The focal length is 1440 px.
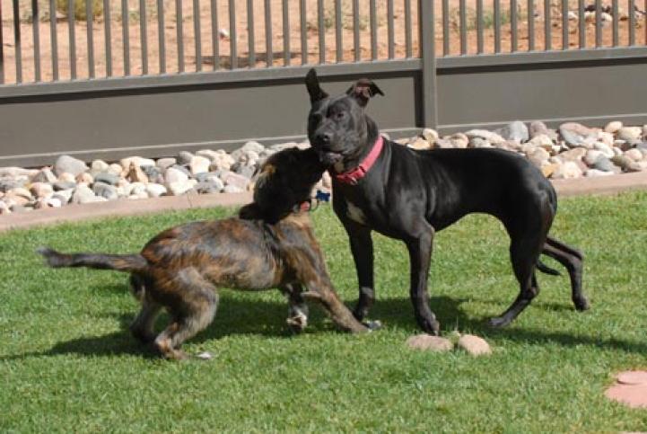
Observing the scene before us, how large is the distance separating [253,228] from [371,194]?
0.70 meters

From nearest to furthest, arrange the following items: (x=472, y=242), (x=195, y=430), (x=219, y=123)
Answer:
(x=195, y=430) → (x=472, y=242) → (x=219, y=123)

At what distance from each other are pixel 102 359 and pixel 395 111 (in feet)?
20.9

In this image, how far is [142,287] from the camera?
7930mm

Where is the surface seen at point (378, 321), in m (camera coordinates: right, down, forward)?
(0.33, 0.63, 8.63)

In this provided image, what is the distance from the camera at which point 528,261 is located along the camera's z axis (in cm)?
841

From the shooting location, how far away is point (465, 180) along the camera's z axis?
27.7 feet

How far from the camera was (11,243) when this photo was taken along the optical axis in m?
10.7

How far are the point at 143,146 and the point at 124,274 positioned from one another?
3.68 metres

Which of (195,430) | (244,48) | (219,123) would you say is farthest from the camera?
(244,48)

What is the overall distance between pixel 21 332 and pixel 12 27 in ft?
28.7

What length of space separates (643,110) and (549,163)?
212 centimetres

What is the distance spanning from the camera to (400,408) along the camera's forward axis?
277 inches

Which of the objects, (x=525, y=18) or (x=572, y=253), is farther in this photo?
(x=525, y=18)

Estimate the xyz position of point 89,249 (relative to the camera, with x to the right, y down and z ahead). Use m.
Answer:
(-1.71, 0.24, 10.50)

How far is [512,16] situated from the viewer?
13.9m

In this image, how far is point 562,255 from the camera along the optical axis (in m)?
8.88

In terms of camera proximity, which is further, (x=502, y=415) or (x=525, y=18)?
(x=525, y=18)

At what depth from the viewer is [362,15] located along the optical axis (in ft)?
55.3

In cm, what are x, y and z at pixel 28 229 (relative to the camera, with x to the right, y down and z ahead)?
(-229, 10, 1116)

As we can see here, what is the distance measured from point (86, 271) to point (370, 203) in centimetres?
264

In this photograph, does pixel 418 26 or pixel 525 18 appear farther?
pixel 525 18

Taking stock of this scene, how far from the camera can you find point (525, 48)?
15195 millimetres
